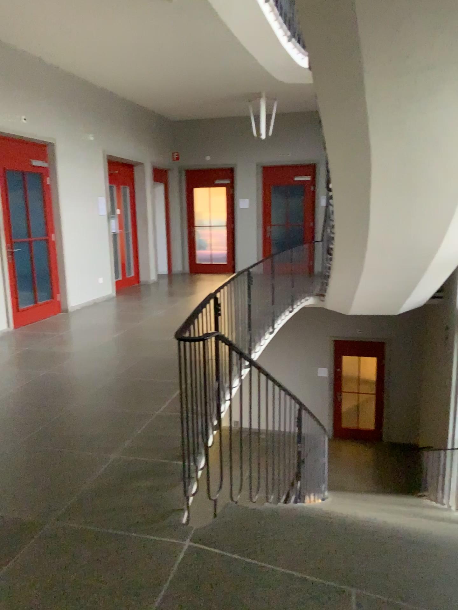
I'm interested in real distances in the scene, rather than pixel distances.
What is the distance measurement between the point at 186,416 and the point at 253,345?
97.4 inches

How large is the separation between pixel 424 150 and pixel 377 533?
9.56ft

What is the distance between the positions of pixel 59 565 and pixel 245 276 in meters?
3.05

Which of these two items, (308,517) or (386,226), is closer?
(308,517)

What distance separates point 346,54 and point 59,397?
3.21 meters

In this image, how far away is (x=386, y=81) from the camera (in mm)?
3350

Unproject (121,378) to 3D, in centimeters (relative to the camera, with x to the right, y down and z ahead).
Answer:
(-92, 70, 436)

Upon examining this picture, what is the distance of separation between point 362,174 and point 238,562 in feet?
10.9

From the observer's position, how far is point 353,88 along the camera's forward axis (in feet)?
11.5

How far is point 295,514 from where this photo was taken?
2.42 m

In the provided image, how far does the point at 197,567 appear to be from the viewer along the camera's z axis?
2064 millimetres

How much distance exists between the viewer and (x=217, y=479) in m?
2.83

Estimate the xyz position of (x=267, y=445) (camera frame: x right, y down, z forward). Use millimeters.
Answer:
(247, 930, 3180)

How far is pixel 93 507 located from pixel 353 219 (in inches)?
135

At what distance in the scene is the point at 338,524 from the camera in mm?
2346

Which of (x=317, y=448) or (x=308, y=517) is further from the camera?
(x=317, y=448)

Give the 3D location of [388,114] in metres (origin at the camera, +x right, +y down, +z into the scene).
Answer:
(1.16, -1.33, 3.64)

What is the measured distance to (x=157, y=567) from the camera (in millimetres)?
2076

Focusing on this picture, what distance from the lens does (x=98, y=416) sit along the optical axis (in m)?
3.57

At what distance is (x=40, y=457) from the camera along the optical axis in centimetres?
301
